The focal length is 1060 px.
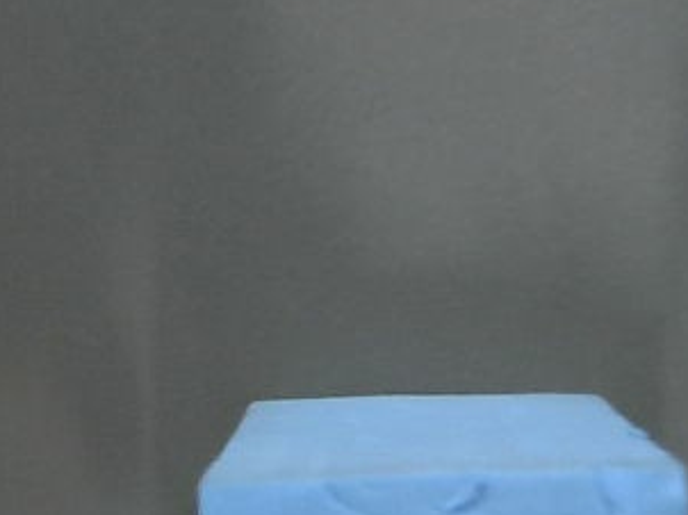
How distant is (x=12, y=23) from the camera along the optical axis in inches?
7.61

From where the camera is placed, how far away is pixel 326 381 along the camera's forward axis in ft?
0.641

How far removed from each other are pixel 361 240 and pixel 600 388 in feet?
0.169

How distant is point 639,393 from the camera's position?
0.193m

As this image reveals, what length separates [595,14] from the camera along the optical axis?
0.619 ft

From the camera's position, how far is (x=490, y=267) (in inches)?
7.59

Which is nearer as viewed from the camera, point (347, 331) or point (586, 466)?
point (586, 466)

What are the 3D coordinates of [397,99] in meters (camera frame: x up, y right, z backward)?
(0.029, 0.010, -0.191)

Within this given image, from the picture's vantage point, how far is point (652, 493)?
0.442ft

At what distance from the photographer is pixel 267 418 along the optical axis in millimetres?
180

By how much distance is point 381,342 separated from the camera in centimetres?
19.4

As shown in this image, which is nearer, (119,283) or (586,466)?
(586,466)

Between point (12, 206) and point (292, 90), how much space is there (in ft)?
0.178

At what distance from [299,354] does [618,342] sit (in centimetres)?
5.8

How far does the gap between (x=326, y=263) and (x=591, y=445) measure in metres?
0.064

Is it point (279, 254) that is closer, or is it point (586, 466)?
point (586, 466)

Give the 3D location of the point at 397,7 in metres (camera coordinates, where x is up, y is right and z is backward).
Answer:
(0.046, 0.010, -0.190)

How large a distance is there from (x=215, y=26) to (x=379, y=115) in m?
0.034

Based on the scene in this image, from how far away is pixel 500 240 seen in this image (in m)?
0.192

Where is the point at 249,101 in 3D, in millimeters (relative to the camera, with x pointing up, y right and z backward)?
(28, -17, -193)

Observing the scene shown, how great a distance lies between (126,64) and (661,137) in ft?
0.324
